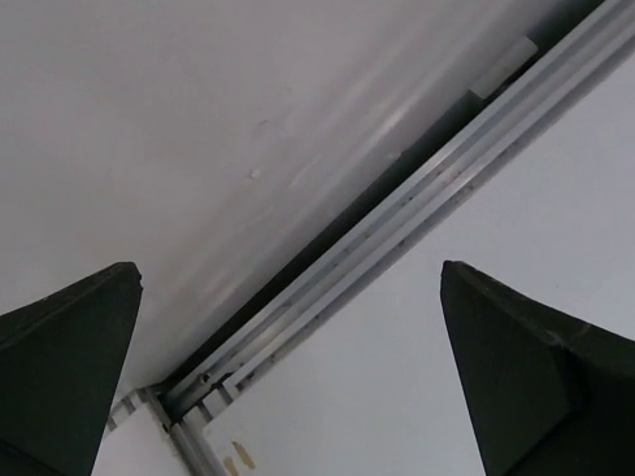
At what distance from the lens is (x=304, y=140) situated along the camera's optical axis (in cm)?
37.2

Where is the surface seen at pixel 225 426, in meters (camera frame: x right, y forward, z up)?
(-0.090, 0.498, -0.183)

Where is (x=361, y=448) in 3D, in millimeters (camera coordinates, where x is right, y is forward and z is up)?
(39, 452, -184)

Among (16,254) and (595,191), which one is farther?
(595,191)

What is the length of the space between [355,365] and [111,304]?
0.36 meters

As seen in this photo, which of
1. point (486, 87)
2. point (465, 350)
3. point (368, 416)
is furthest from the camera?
point (486, 87)

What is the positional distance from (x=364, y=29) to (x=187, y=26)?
127 mm

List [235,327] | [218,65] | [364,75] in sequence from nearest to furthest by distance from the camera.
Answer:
[218,65] → [364,75] → [235,327]

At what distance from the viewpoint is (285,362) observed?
0.49m

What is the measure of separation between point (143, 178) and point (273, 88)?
9.1cm

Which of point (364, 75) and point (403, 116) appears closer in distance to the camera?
point (364, 75)

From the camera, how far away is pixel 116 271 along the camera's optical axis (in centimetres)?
13.2

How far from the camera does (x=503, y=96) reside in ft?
1.59

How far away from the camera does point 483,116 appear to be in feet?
1.60

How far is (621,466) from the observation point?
0.07 meters

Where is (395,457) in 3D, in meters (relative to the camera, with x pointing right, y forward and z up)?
(0.066, 0.442, -0.187)

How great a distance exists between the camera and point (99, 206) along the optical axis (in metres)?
0.28

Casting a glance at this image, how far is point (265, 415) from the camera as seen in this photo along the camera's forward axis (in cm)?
48.5

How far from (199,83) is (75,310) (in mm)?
177

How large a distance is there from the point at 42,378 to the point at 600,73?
479mm

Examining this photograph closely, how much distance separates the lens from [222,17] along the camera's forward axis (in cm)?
23.4

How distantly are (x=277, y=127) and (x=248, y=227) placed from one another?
116mm

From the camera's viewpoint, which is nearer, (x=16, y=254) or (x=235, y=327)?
(x=16, y=254)
